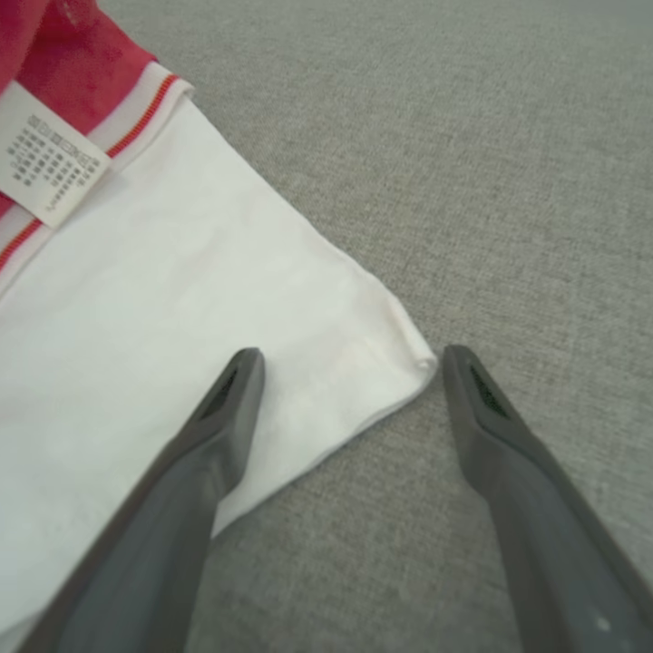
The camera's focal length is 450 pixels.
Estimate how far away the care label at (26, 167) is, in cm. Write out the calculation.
True size: about 2.5 cm
Edges: (5, 194), (63, 121)
Size in the image = sqrt((63 - 5)^2 + (194 - 121)^2) = 93 px
Distance = focal length * true size / size in the image = 450 * 2.5 / 93 = 12.1 cm
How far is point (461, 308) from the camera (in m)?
0.110
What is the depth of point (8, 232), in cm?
11.9
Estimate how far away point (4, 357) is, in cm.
10.6
